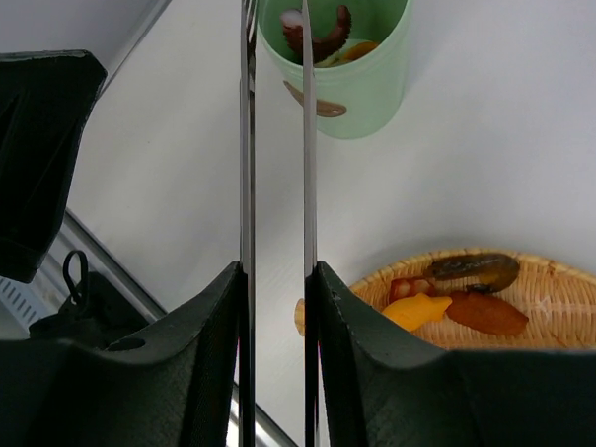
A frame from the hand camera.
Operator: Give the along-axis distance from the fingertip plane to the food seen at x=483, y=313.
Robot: approximately 66 mm
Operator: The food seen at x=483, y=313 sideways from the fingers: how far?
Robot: 173 mm right
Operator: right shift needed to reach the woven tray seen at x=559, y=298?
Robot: yes
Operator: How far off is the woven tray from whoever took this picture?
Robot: approximately 320 mm
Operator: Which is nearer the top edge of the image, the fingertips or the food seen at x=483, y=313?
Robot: the fingertips
